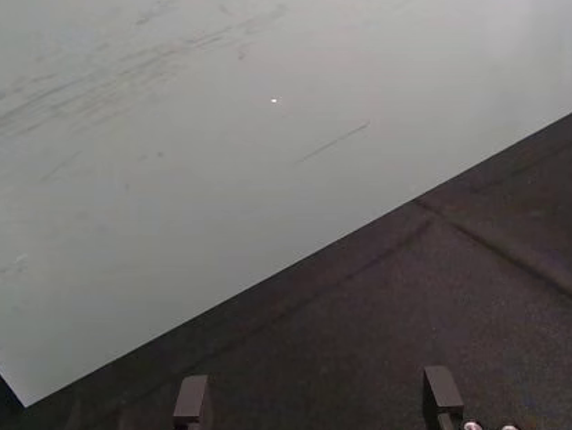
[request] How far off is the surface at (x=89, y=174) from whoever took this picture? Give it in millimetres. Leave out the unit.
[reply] 670
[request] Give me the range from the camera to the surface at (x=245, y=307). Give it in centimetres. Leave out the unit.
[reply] 57.8
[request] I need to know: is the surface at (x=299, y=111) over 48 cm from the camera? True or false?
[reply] true
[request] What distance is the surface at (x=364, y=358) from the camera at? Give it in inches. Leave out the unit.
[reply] 17.6
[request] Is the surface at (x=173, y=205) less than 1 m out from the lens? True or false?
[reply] true
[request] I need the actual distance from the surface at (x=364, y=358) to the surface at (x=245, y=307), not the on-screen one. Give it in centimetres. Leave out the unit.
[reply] 16.9
